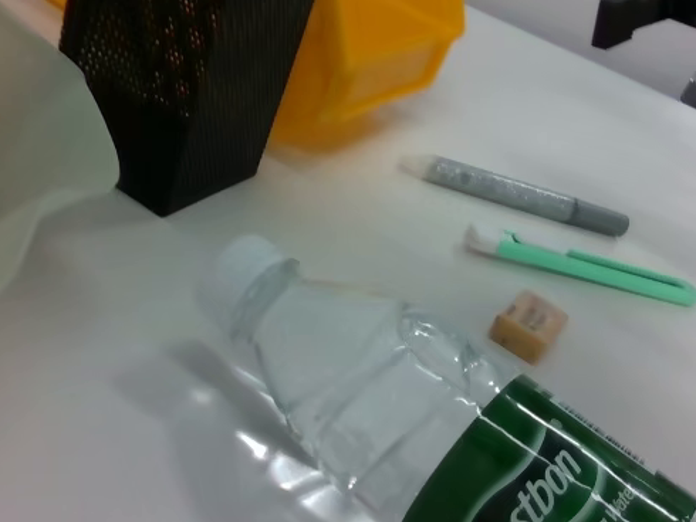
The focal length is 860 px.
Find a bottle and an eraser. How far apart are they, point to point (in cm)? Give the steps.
Bottle: pixel (443, 437), depth ≈ 23.0 cm
Eraser: pixel (527, 322), depth ≈ 35.5 cm
Offset in the image plane ≈ 6.2 cm
Depth offset = 35.5 - 23.0 = 12.5 cm
Total distance = sqrt(offset in the image plane^2 + depth offset^2) = sqrt(6.2^2 + 12.5^2) = 14.0 cm
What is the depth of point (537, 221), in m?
0.467
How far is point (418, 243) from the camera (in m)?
0.408
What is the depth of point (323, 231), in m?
0.390
